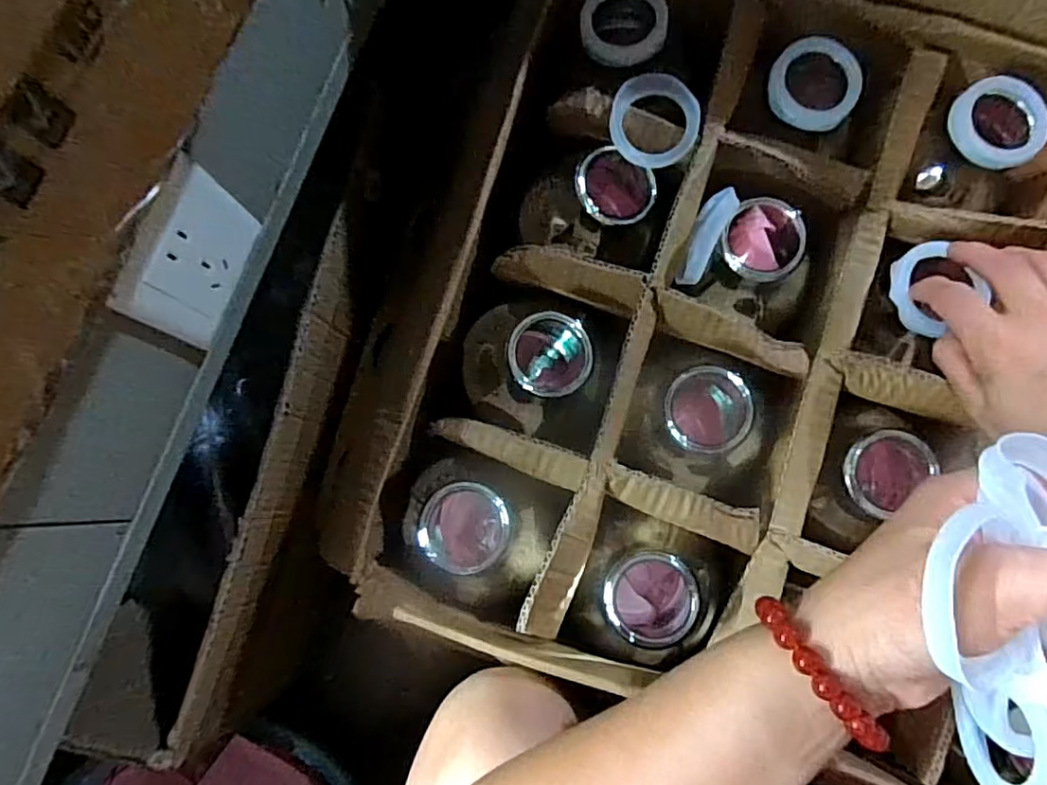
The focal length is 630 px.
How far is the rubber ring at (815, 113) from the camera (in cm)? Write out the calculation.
Endpoints: (766, 84), (863, 84)
Real size: about 6.2 cm
Apparent size = 863 - 766 = 97 px
Distance from the camera = focal length * real size / apparent size = 630 * 6.2 / 97 = 40.3 cm
